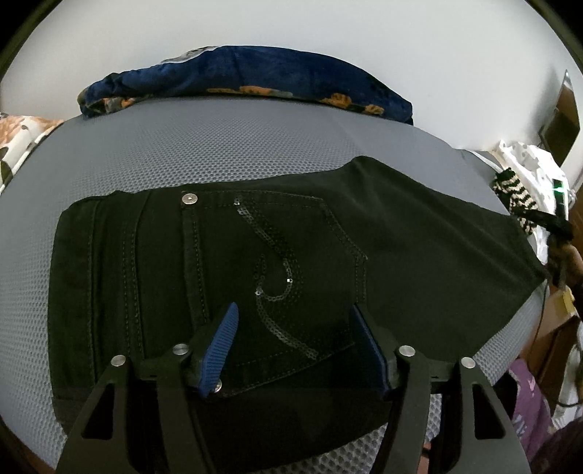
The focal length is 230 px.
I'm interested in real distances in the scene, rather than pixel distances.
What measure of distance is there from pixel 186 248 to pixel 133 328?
0.053m

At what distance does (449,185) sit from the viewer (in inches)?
13.33

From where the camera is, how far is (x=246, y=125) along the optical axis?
295 mm

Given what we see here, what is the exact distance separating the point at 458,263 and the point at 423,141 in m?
0.437

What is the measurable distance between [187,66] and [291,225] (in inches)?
15.77

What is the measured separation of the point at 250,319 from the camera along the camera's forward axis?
0.358 feet

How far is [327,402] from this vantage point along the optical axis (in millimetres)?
91

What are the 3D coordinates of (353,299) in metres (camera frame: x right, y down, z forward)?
(0.039, 0.039, 0.134)

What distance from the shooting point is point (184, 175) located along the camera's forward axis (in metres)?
0.199

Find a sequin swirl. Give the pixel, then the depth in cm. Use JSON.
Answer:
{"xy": [288, 271], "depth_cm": 13.1}

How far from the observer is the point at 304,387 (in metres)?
0.095

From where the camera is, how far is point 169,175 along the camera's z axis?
0.196 meters

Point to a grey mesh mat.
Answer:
(219, 145)

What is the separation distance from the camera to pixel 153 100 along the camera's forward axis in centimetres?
33.9

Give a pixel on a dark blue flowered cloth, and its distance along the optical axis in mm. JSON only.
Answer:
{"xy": [248, 79], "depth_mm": 350}

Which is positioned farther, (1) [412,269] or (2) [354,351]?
(1) [412,269]

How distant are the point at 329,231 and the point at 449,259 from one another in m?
0.136

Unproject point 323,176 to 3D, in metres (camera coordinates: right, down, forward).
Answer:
(0.030, -0.057, 0.206)

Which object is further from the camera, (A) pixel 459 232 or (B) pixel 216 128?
(B) pixel 216 128

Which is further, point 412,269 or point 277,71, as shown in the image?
point 277,71
